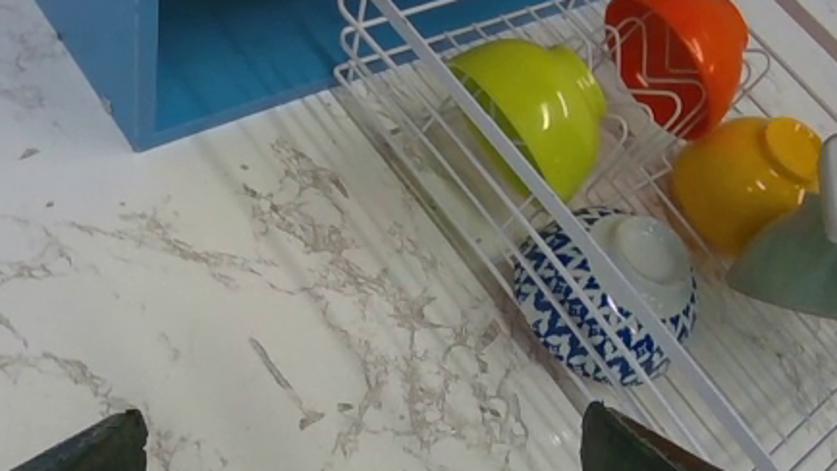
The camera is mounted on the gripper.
In this picture, how far from the camera is the blue-white patterned bowl at (652, 257)?
16.7 inches
The lime-green bowl at (537, 89) width?
3.5 inches
Find the distance between the lime-green bowl at (537, 89) and the blue-white patterned bowl at (652, 257).
4.5 inches
So how far away from us is the orange bowl at (677, 39) in this picture?
18.3 inches
